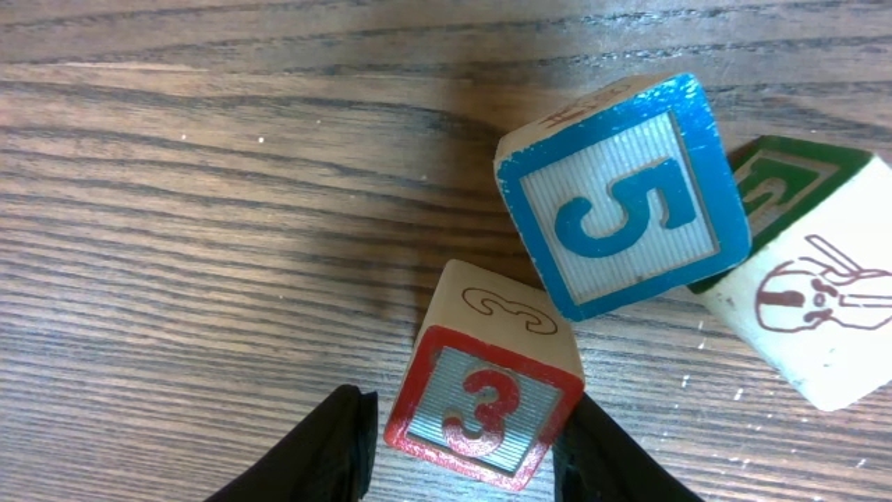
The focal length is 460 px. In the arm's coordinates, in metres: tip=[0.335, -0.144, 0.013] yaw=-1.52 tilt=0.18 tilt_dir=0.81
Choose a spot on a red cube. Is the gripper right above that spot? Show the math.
Red cube: pixel (480, 405)
Where the gripper would land: (443, 412)
Gap right in the picture ≈ 0.008 m
Gap up in the picture ≈ 0.010 m
Picture right, in the arm's axes = (cos(yaw), sin(yaw)) = (cos(-1.52), sin(-1.52)) = (0.051, -0.999)
Picture up, in the arm's axes = (-sin(yaw), cos(yaw)) = (0.999, 0.051)
Move = gap right × picture right + gap up × picture up = 0.008 × (0.051, -0.999) + 0.010 × (0.999, 0.051) = (0.010, -0.007) m
Goal = tip + move = (0.335, -0.144) + (0.010, -0.007) = (0.345, -0.151) m
Length of the move = √(0.010² + (-0.007)²) = 0.012 m
Lined up (within 0.02 m)? 0.012 < 0.02, so yes
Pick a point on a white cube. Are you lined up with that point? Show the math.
White cube: pixel (817, 307)
Where the gripper would land: (443, 412)
Gap right in the picture ≈ 0.058 m
Gap up in the picture ≈ 0.034 m
Picture right, in the arm's axes = (cos(yaw), sin(yaw)) = (cos(-1.52), sin(-1.52)) = (0.051, -0.999)
Picture up, in the arm's axes = (-sin(yaw), cos(yaw)) = (0.999, 0.051)
Move = gap right × picture right + gap up × picture up = 0.058 × (0.051, -0.999) + 0.034 × (0.999, 0.051) = (0.037, -0.056) m
Goal = tip + move = (0.335, -0.144) + (0.037, -0.056) = (0.372, -0.200) m
Length of the move = √(0.037² + (-0.056)²) = 0.067 m
Lined up (within 0.02 m)? 0.067 ≥ 0.02, so no
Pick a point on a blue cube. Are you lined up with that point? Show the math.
Blue cube: pixel (622, 202)
Where the gripper would land: (443, 412)
Gap right in the picture ≈ 0.028 m
Gap up in the picture ≈ 0.049 m
Picture right, in the arm's axes = (cos(yaw), sin(yaw)) = (cos(-1.52), sin(-1.52)) = (0.051, -0.999)
Picture up, in the arm's axes = (-sin(yaw), cos(yaw)) = (0.999, 0.051)
Move = gap right × picture right + gap up × picture up = 0.028 × (0.051, -0.999) + 0.049 × (0.999, 0.051) = (0.050, -0.025) m
Goal = tip + move = (0.335, -0.144) + (0.050, -0.025) = (0.385, -0.169) m
Length of the move = √(0.050² + (-0.025)²) = 0.056 m
Lined up (within 0.02 m)? 0.056 ≥ 0.02, so no
